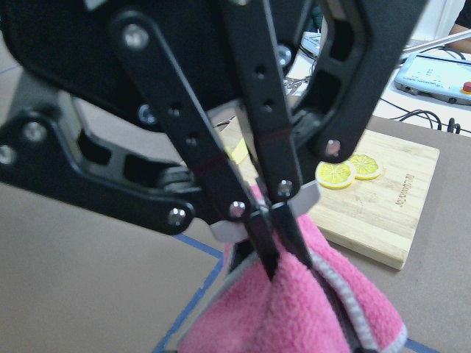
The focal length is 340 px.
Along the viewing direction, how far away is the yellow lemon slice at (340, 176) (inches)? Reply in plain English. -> The camera is 18.7 in from the yellow lemon slice at (340, 176).
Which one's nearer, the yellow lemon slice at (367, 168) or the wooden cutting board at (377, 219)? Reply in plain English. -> The wooden cutting board, it seems.
